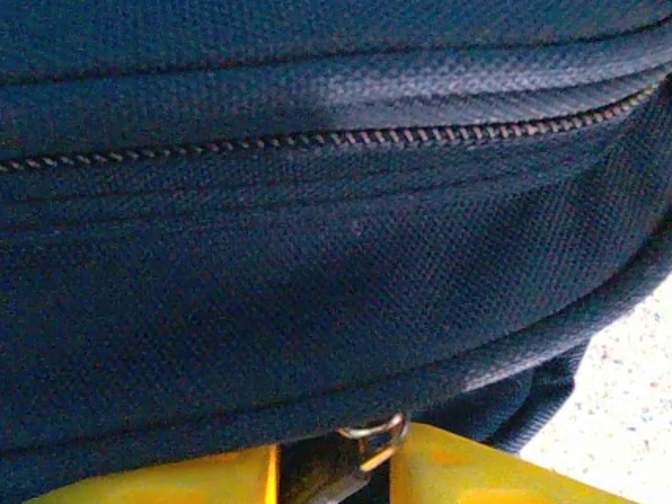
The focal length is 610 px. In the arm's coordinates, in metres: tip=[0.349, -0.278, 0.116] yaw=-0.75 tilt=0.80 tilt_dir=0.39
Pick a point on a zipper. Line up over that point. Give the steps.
Zipper: at (440, 137)
Where the gripper would land: (334, 456)
Offset right in the picture ≈ -0.004 m
Offset up in the picture ≈ 0.037 m
Picture right, in the arm's axes = (cos(yaw), sin(yaw)) = (cos(-0.75), sin(-0.75)) = (0.732, -0.682)
Picture up, in the arm's axes = (-sin(yaw), cos(yaw)) = (0.682, 0.732)
Move = offset right · picture right + offset up · picture up = -0.004 · (0.732, -0.682) + 0.037 · (0.682, 0.732) = (0.022, 0.030) m
New position = tip + move = (0.349, -0.278) + (0.022, 0.030) = (0.371, -0.248) m
Length of the move = √(0.022² + 0.030²) = 0.037 m
Already lined up (within 0.02 m)? 0.037 ≥ 0.02, so no
